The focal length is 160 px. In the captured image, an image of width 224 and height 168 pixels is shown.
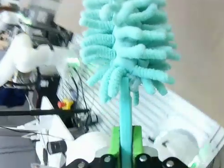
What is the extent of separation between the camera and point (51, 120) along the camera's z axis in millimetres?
1042

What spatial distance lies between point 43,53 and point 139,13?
2.777ft

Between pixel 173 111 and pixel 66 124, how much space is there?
669 millimetres

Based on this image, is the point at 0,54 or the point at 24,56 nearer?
the point at 24,56

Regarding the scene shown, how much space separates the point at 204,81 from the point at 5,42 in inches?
125.87

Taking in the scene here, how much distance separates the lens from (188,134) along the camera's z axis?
1.638ft

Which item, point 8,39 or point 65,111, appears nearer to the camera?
point 65,111

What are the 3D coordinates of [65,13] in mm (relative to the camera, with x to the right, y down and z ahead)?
(-284, -421, 892)

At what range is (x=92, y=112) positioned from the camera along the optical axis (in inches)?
34.72

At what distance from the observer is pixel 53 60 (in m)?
0.902

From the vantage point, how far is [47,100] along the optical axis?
1.115m

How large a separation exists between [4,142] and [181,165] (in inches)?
173.22

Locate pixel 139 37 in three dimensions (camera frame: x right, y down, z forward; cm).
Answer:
(1.8, -3.0, 10.2)

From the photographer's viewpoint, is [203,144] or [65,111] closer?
[203,144]

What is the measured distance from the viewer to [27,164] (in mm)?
3167

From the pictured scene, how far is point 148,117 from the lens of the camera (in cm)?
63.1

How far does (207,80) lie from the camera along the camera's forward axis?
355mm

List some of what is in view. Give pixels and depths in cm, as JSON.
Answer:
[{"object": "fluffy teal duster", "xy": [127, 41], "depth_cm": 10.9}]
